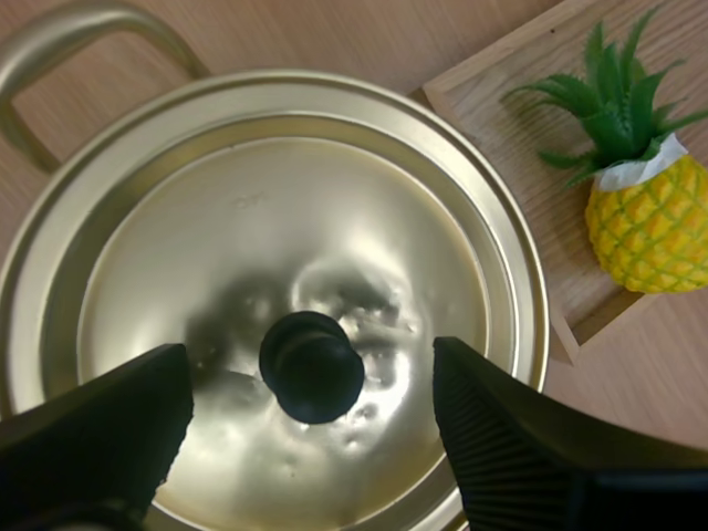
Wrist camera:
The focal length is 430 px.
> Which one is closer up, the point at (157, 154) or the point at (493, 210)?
point at (157, 154)
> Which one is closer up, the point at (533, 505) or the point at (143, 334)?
point at (533, 505)
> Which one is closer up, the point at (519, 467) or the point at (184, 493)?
point at (519, 467)
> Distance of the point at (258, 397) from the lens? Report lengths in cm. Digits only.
12.7
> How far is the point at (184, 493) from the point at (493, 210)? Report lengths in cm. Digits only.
13.3
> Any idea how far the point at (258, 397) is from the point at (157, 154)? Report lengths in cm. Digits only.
7.5
